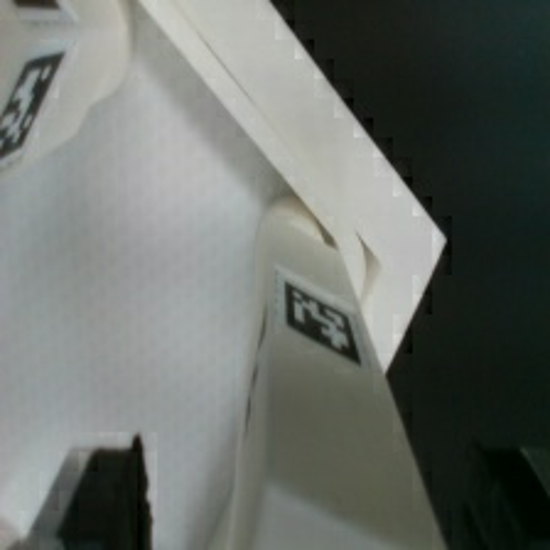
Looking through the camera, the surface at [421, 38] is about 178 mm away.
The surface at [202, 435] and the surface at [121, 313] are 55 mm apart.
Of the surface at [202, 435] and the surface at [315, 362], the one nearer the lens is the surface at [315, 362].
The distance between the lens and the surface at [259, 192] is 183 mm.
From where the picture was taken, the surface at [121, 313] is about 190 mm away.
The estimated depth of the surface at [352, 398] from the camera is 86 mm.
